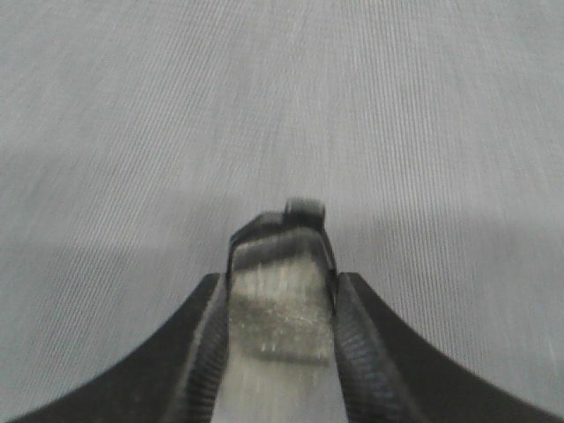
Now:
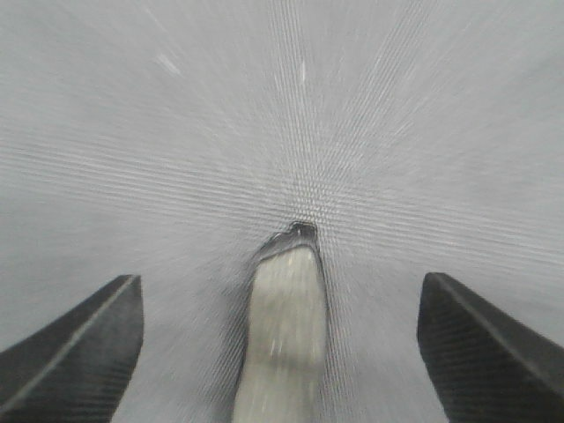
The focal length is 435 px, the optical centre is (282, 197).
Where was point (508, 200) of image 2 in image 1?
out of view
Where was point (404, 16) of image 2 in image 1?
out of view
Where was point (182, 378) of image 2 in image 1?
[182, 279]
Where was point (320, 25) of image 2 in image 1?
out of view
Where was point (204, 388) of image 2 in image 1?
hidden
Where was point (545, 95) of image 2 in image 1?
out of view
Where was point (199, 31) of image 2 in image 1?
out of view
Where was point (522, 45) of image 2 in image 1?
out of view
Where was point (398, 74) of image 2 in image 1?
out of view
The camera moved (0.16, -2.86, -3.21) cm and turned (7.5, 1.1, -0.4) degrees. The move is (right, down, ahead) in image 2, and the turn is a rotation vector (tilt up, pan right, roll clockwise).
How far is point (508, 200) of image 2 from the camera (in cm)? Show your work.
In image 1: out of view, so can't triangulate
Estimated depth ≈ 19.5 cm
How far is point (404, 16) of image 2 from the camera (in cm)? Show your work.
In image 1: out of view, so can't triangulate
Estimated depth ≈ 18.9 cm
